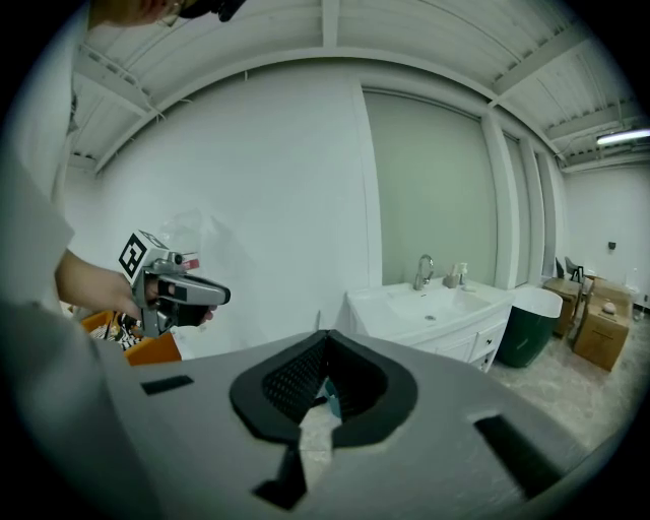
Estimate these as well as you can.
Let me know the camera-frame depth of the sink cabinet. 0.932 m
